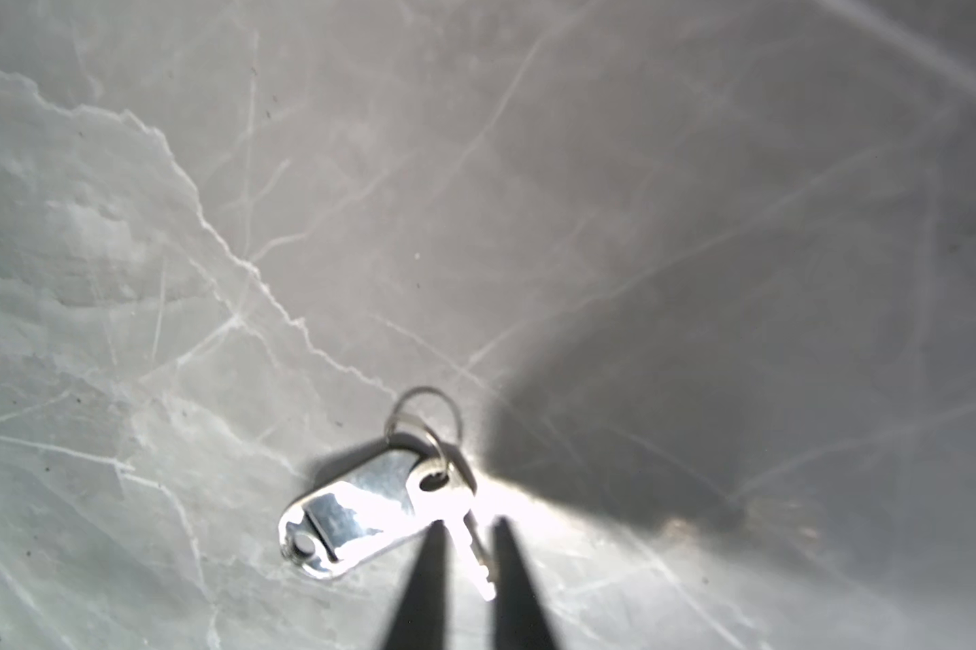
Question: For alignment with the fob near 356,514, what lateral step should the arm take?
Answer: 2.7 cm left

Question: 3.7 cm forward along the gripper axis — would that still leave it short of the fob near 356,514? Reply YES or NO.
Answer: NO

